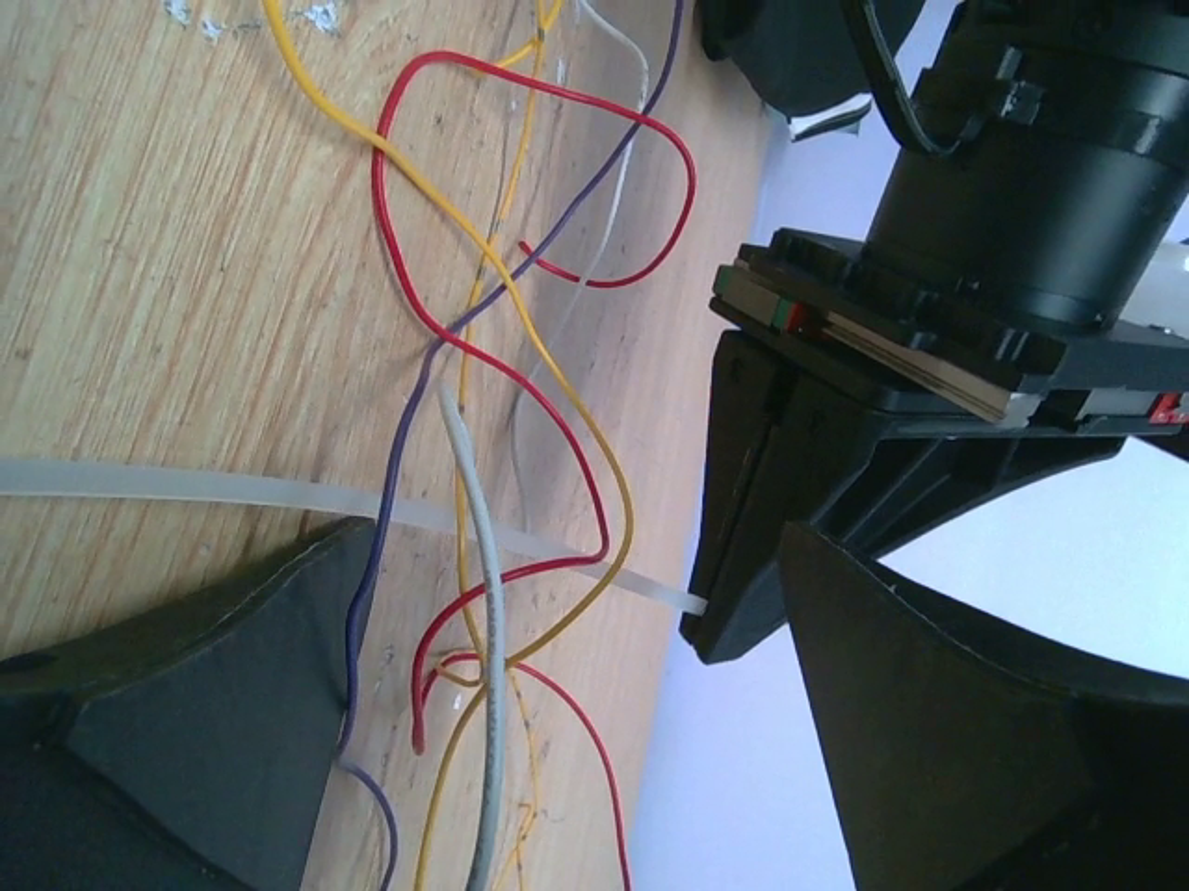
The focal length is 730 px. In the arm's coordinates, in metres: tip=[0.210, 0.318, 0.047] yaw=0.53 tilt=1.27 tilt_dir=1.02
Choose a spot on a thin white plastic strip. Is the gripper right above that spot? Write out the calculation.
Thin white plastic strip: pixel (34, 477)
Going straight down, the gripper lands at: (397, 506)
Offset right in the image ≈ -0.069 m
Offset up in the image ≈ 0.038 m
Image right, in the arm's axes = (cos(yaw), sin(yaw)) = (cos(0.53), sin(0.53)) = (0.863, 0.506)
Image up, in the arm's axes = (-sin(yaw), cos(yaw)) = (-0.506, 0.863)
Move = offset right · image right + offset up · image up = -0.069 · (0.863, 0.506) + 0.038 · (-0.506, 0.863) = (-0.079, -0.002) m
Target = tip + move = (0.210, 0.318) + (-0.079, -0.002) = (0.131, 0.316) m
Length of the move = √((-0.079)² + (-0.002)²) = 0.079 m
Lined up (within 0.02 m)? 0.079 ≥ 0.02, so no
